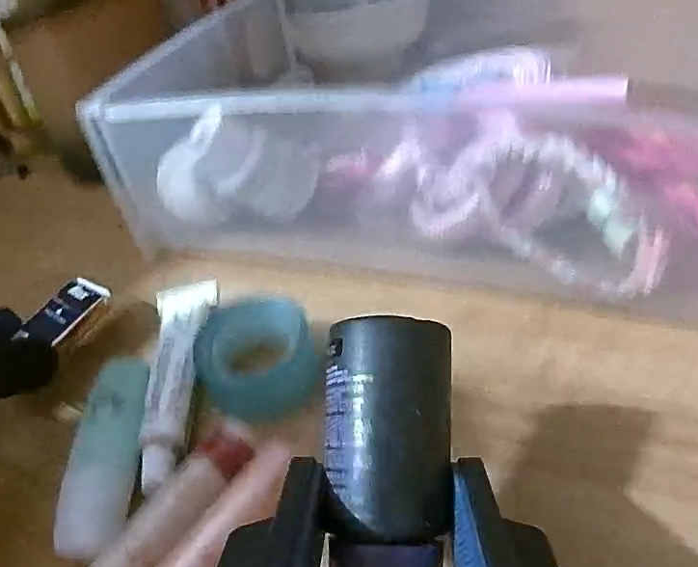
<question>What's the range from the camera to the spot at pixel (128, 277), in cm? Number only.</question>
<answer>25.1</answer>
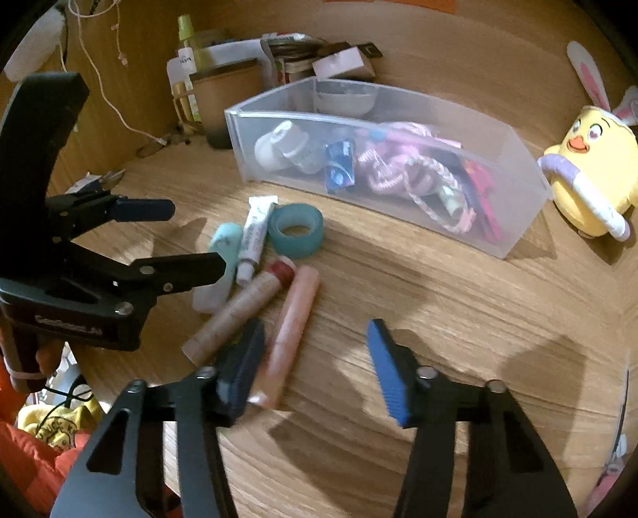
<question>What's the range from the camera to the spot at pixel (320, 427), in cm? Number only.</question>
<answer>10.1</answer>
